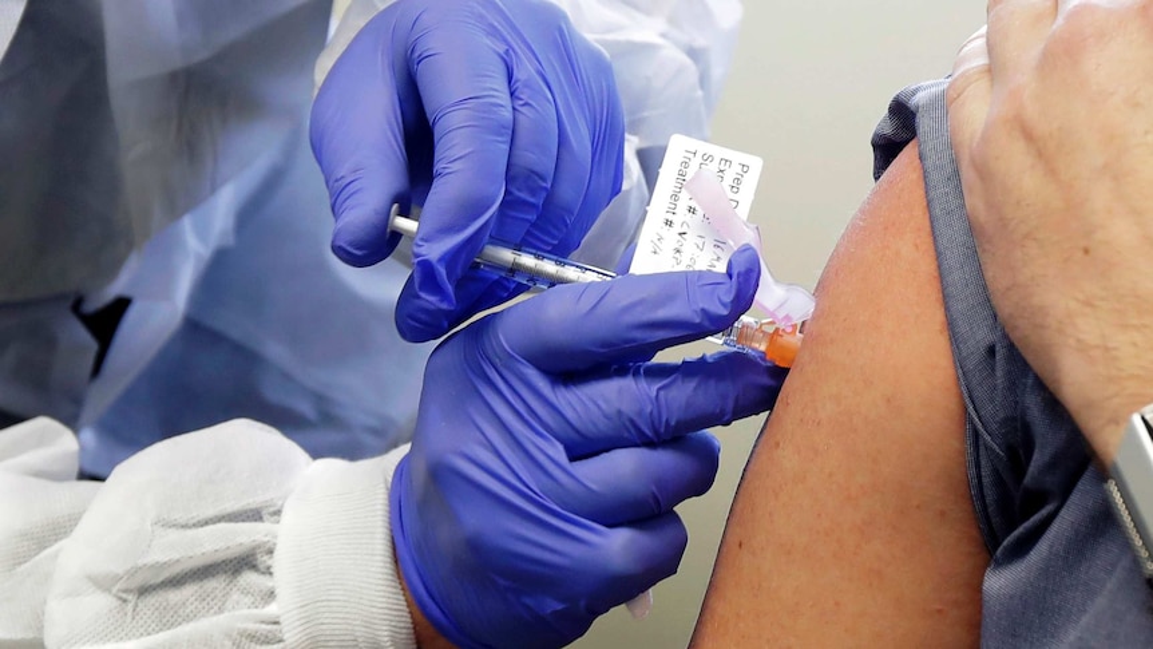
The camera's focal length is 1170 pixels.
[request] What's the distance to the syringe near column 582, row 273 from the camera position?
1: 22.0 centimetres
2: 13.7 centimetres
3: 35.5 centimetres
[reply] 3
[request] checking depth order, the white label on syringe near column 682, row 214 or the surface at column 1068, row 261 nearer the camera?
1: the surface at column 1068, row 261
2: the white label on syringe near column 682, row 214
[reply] 1
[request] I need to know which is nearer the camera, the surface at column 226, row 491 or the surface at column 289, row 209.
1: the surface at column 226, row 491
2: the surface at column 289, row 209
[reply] 1
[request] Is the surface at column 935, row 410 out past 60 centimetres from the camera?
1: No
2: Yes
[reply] 1
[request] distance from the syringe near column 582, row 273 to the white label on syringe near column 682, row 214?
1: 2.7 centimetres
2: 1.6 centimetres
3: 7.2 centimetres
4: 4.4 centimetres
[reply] 4
